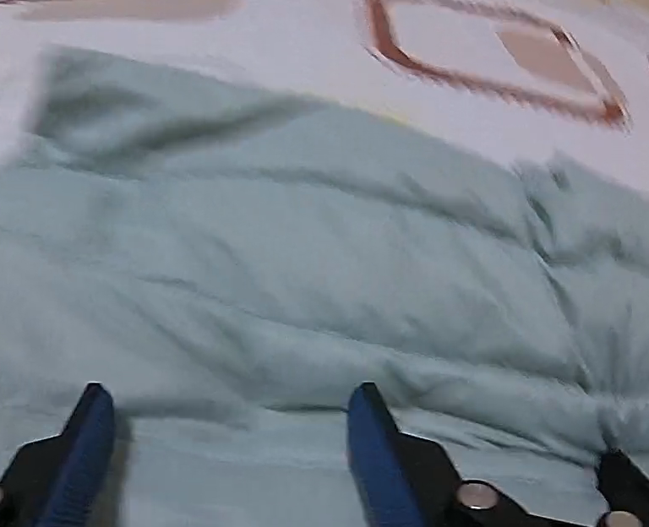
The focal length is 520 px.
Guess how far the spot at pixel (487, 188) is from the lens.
approximately 0.180 metres
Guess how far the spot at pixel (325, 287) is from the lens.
approximately 0.151 metres
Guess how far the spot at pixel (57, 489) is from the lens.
approximately 0.067 metres
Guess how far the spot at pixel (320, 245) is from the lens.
approximately 0.159 metres
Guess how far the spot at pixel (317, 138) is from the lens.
approximately 0.185 metres
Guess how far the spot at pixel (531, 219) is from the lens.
approximately 0.179 metres
